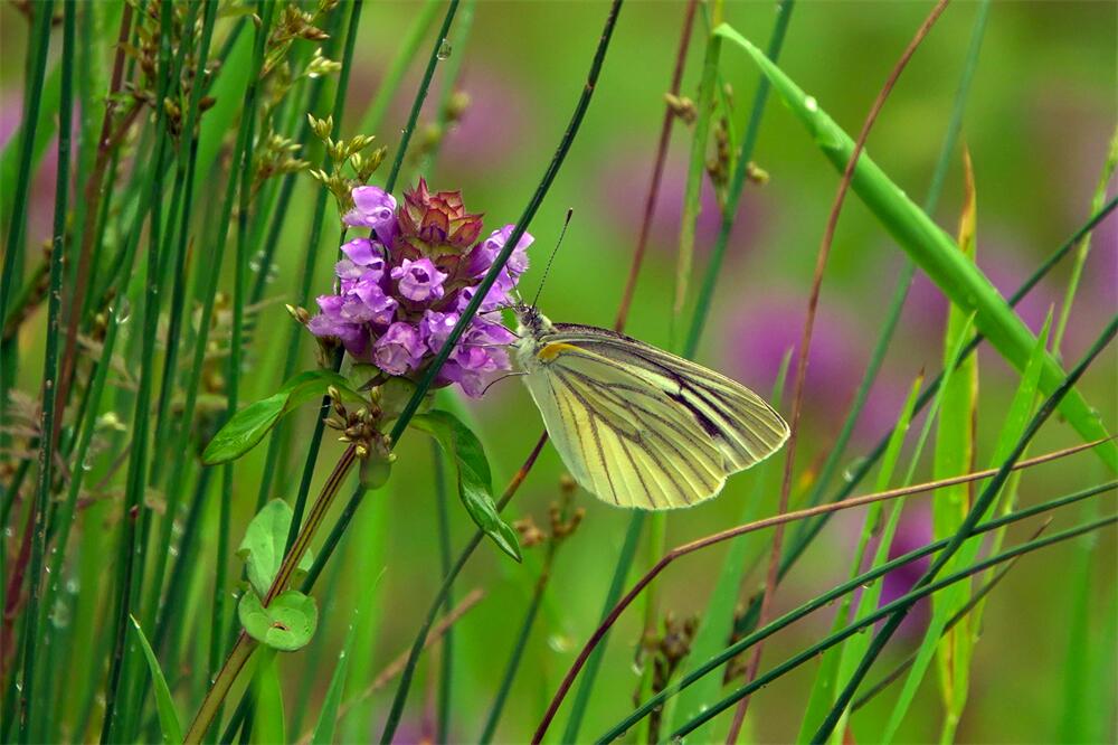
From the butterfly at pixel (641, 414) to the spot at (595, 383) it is 0.7 cm.
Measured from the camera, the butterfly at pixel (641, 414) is 18.7 cm away.
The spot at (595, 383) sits 18.2 cm from the camera.
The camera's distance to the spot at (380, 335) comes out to 12.5 cm.
